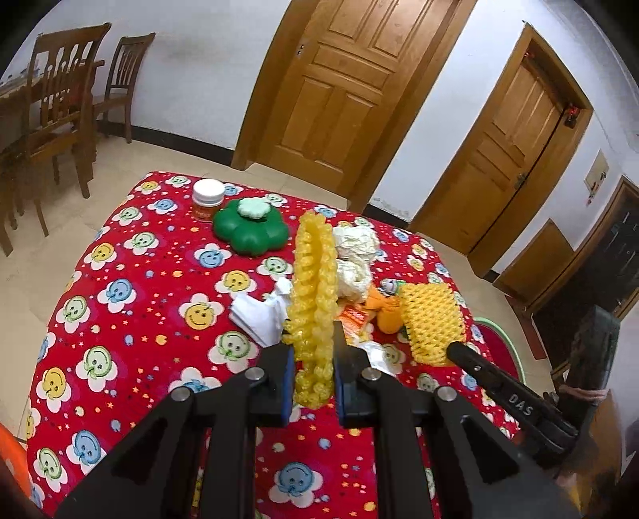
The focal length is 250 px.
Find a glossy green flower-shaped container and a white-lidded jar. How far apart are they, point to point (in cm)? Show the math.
Glossy green flower-shaped container: pixel (249, 236), depth ≈ 26.7 cm
White-lidded jar: pixel (207, 197), depth ≈ 26.2 cm
Gap across the image ≈ 7.3 cm
Depth gap = 26.7 − 26.2 = 0.5 cm
Total distance = √(gap across the image² + depth gap²) = √(7.3² + 0.5²) = 7.3 cm
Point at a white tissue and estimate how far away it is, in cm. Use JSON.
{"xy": [354, 242], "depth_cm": 30.3}
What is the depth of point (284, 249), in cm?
30.4
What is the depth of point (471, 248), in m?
2.024
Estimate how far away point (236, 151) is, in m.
1.472
